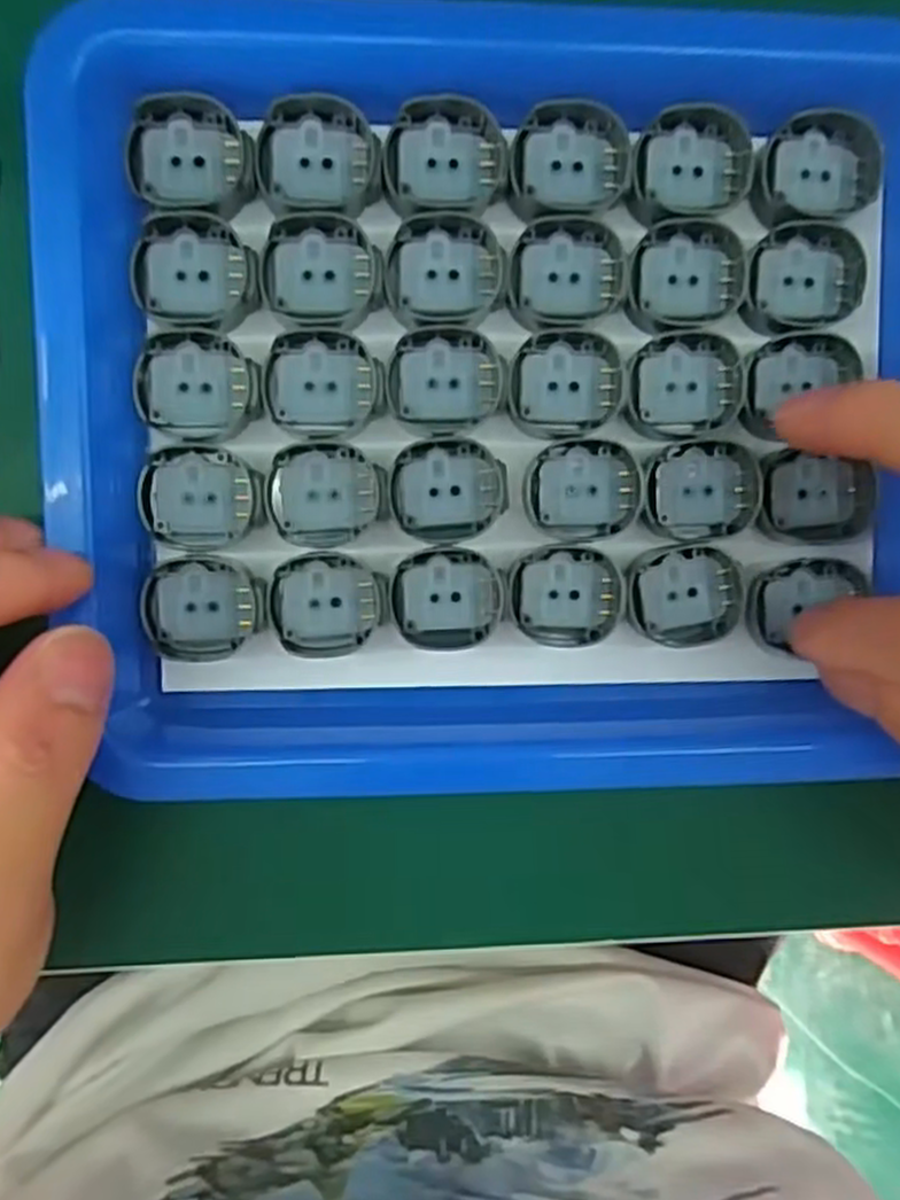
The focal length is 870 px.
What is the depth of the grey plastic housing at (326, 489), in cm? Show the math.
Edge pixels: (266, 495), (385, 495)
Physical size ≈ 2.9 cm
Size in pixels = 385 - 266 = 119 px
Distance = focal length · physical size / size in pixels = 870 · 2.9 / 119 = 21.2 cm
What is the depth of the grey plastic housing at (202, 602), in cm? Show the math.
Edge pixels: (141, 607), (262, 607)
Physical size ≈ 2.9 cm
Size in pixels = 262 - 141 = 121 px
Distance = focal length · physical size / size in pixels = 870 · 2.9 / 121 = 20.9 cm
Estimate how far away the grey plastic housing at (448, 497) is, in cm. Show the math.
Edge pixels: (390, 491), (506, 491)
Physical size ≈ 2.8 cm
Size in pixels = 506 - 390 = 116 px
Distance = focal length · physical size / size in pixels = 870 · 2.8 / 116 = 21.0 cm
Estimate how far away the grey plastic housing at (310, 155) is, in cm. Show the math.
Edge pixels: (256, 155), (380, 155)
Physical size ≈ 2.9 cm
Size in pixels = 380 - 256 = 124 px
Distance = focal length · physical size / size in pixels = 870 · 2.9 / 124 = 20.3 cm
